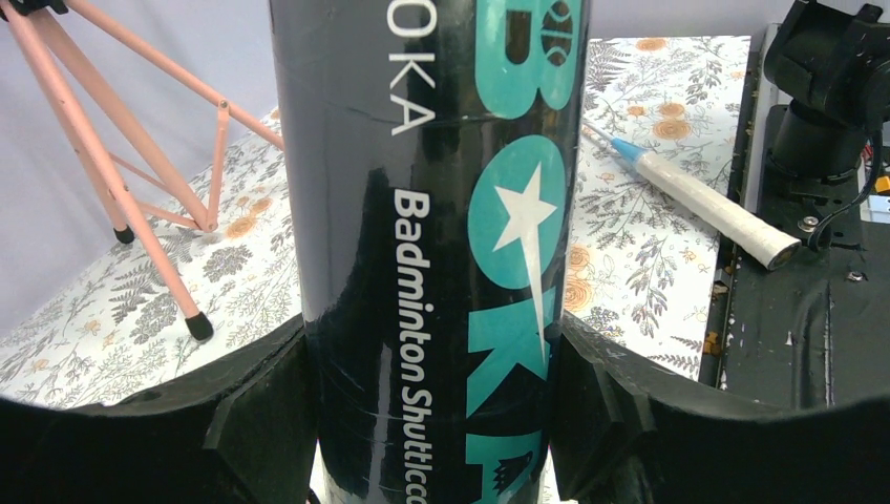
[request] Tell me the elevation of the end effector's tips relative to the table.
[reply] 0.204 m
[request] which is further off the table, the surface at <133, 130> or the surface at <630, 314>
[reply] the surface at <133, 130>
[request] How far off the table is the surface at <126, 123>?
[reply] 0.168 m
